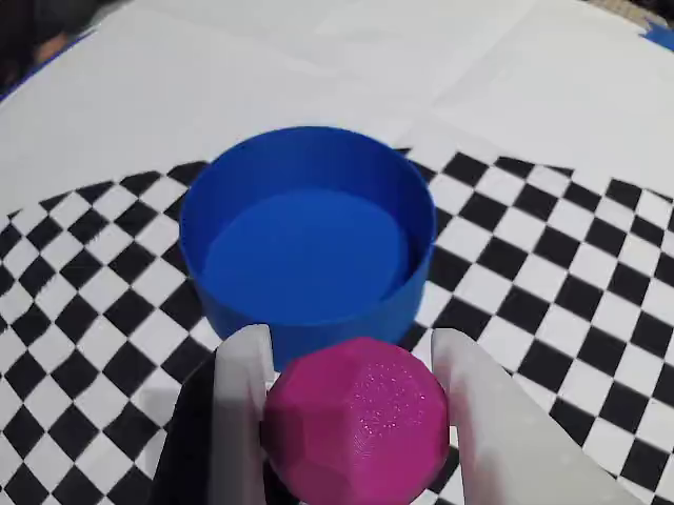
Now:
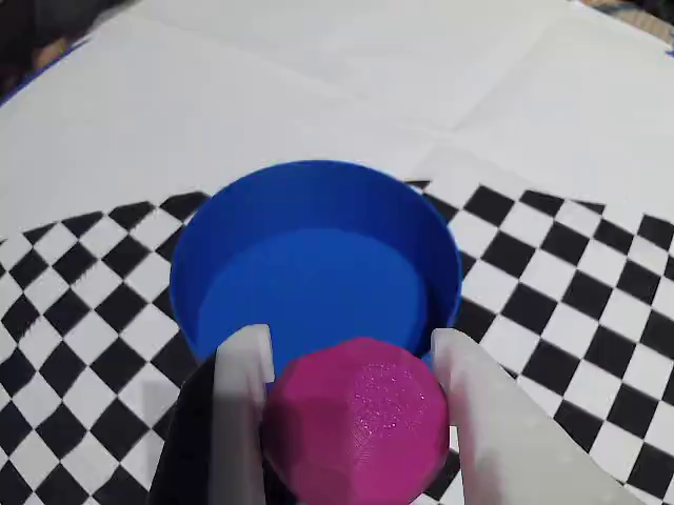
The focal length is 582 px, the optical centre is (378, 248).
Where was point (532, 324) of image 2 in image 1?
[505, 272]
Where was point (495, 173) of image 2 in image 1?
[473, 141]
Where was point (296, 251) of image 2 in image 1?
[291, 210]
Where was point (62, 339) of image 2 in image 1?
[77, 292]
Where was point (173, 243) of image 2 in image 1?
[179, 205]
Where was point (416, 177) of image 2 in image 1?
[399, 145]
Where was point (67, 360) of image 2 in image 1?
[82, 310]
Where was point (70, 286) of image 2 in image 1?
[84, 246]
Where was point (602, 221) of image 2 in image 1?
[571, 183]
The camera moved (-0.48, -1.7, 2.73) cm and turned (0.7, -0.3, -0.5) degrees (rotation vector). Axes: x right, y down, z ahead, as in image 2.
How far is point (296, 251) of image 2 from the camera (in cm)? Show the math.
Match in image 1: (291, 210)
Lens distortion: small
Without the rotation = (291, 210) rotated by (-0.7, 0.3, 0.5) degrees = (294, 216)
Parallax in y = 216 - 251 = -35 px
Pixels from centre = 216 - 248 = -32 px
Depth = (focal length * move down - pixels from centre * move ahead) / parallax = (582 * (-1.7) - (-32) * 2.73) / (-35) = (-989.4 - (-87.36)) / (-35) = -902.04 / (-35) = 25.8 cm
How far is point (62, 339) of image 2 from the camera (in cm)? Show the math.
Match in image 1: (77, 292)
Lens distortion: too large to triangulate
Depth by eye ≈ 21.5 cm
